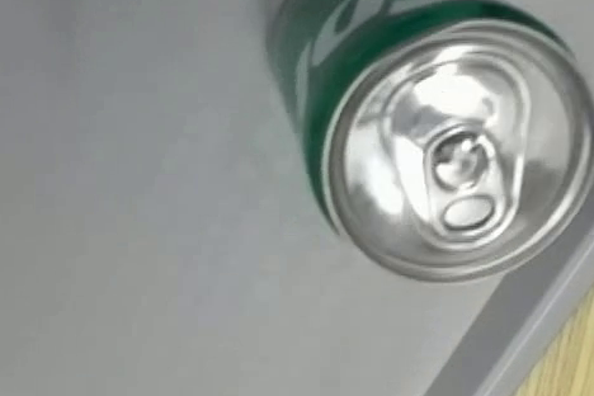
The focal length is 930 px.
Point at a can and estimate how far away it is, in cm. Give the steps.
Location: (437, 97)
Opposite edges: (303, 152), (574, 61)
Apparent size = sqrt((574 - 303)**2 + (152 - 61)**2) = 286 px
True size ~ 5.3 cm
Distance from the camera = focal length * true size / apparent size = 930 * 5.3 / 286 = 17.2 cm
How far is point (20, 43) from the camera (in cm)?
27.0
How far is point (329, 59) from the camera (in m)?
0.189
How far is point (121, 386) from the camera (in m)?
0.328
